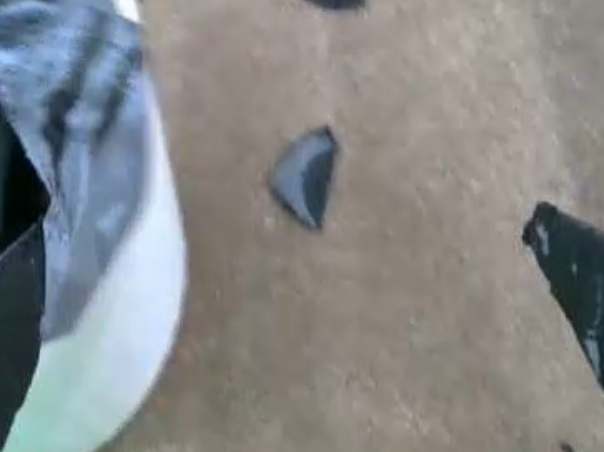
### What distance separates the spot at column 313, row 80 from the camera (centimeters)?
about 46.0 cm

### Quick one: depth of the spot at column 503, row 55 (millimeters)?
about 465 mm

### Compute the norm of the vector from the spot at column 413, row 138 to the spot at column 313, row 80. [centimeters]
about 9.0 cm

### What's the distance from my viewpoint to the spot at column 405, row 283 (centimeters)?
about 39.2 cm

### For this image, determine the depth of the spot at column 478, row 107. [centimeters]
about 44.6 cm

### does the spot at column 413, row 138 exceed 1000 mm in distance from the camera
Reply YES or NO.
NO

